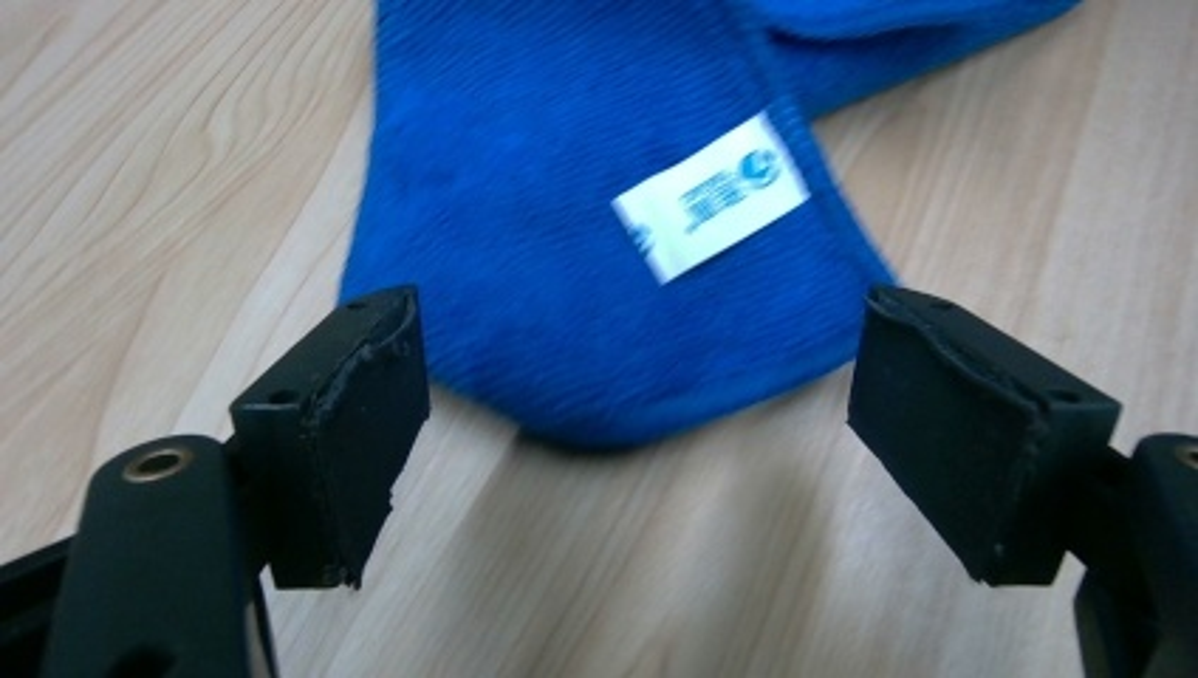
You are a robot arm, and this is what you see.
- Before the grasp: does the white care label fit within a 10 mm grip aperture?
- no
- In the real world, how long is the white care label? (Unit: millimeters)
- approximately 36 mm
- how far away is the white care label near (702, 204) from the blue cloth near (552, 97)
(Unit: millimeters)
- approximately 45 mm
